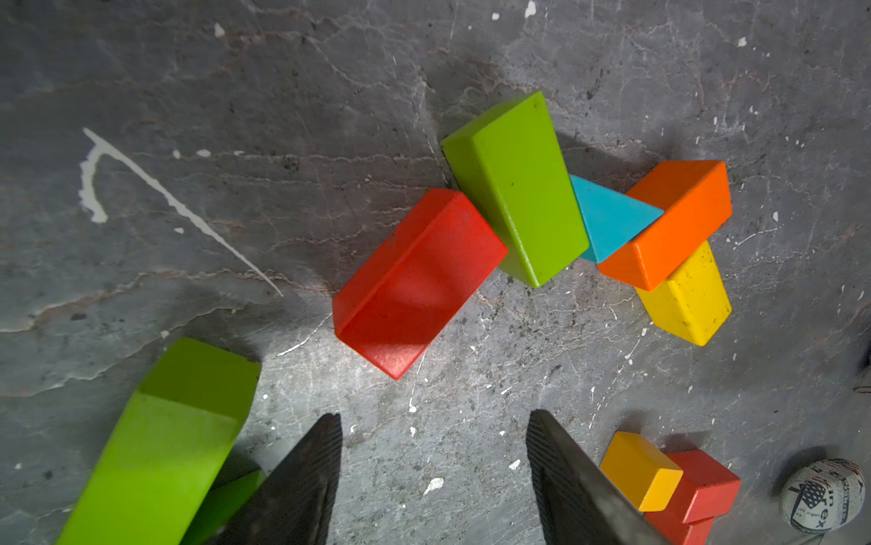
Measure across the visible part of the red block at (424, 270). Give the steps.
True size ~ 5.8 cm
Endpoints: (356, 350), (476, 210)
Apparent size = sqrt((476 - 356)**2 + (350 - 210)**2) = 184 px
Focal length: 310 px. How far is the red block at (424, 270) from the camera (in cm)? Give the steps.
Depth = focal length * true size / apparent size = 310 * 5.8 / 184 = 9.8 cm
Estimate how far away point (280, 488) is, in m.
0.062
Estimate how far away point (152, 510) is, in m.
0.089
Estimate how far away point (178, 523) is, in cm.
9.2
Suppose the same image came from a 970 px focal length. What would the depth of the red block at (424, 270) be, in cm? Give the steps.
Depth = focal length * true size / apparent size = 970 * 5.8 / 184 = 30.6 cm
